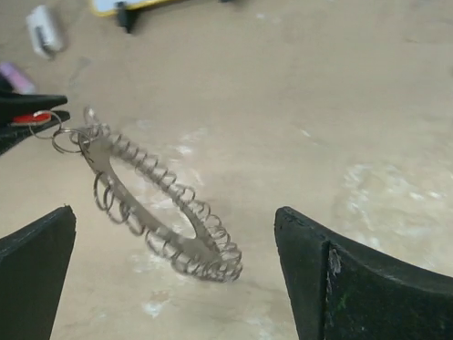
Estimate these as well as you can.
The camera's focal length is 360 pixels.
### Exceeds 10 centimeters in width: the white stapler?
no

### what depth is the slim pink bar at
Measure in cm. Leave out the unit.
58.5

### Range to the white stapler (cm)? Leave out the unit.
56.4

